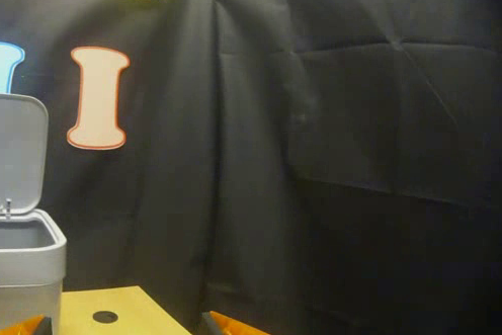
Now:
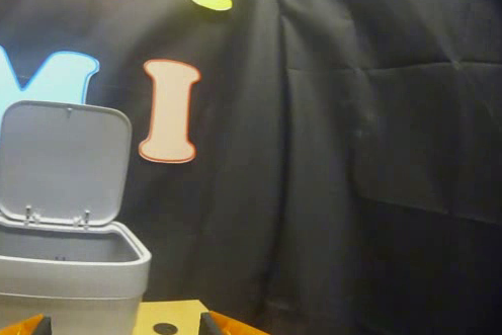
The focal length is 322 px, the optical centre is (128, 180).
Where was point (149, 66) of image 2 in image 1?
[76, 53]
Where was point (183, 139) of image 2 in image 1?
[113, 125]
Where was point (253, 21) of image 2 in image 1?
[186, 7]
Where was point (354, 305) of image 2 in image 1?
[299, 285]
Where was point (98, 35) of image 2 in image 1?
[25, 25]
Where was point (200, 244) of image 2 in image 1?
[135, 230]
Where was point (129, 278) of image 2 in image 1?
[48, 264]
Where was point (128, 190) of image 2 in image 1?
[49, 178]
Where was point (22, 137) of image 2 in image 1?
out of view
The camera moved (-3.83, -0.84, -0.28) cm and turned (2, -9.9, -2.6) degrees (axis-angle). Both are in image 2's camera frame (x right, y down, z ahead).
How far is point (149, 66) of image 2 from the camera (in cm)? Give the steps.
In image 1: (76, 53)
Lens distortion: too large to triangulate
Estimated depth ~ 78.3 cm
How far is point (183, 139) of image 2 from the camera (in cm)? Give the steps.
In image 1: (113, 125)
Lens distortion: too large to triangulate
Estimated depth ~ 82.6 cm
